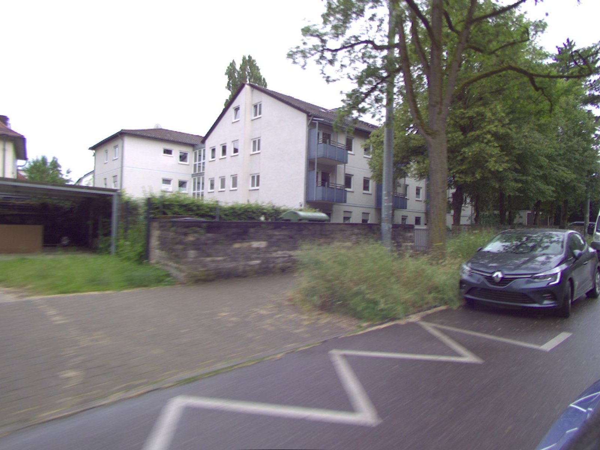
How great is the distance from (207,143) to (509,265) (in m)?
31.4

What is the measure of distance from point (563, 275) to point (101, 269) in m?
9.44

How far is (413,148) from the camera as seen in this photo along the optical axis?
1928cm

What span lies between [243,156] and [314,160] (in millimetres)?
6736

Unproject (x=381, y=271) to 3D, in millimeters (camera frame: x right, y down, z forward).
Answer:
(1533, 836, 7111)

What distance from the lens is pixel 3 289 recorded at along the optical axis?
23.1 ft

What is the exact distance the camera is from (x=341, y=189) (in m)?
26.0

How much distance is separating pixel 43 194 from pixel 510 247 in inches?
692

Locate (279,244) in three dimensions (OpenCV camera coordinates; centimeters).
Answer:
(-55, 51, 993)

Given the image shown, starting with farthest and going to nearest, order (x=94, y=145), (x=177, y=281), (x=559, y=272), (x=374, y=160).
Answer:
1. (x=94, y=145)
2. (x=374, y=160)
3. (x=177, y=281)
4. (x=559, y=272)

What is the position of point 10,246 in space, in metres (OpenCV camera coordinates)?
(-10.67, 0.75, 13.23)

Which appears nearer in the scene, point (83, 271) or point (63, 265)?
point (83, 271)

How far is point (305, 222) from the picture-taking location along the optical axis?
34.8 ft

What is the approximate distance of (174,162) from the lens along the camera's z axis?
35433 millimetres

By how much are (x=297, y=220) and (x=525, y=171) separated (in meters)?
17.4

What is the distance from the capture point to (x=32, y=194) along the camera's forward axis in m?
15.9

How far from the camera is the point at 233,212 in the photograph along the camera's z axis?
13.0m

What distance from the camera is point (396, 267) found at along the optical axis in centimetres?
760

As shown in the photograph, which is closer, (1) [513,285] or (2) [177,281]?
(1) [513,285]

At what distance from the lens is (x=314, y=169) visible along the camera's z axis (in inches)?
981

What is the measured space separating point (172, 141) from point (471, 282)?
33.3 m

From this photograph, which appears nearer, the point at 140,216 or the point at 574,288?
the point at 574,288

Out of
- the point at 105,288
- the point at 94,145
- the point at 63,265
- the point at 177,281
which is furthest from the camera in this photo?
the point at 94,145
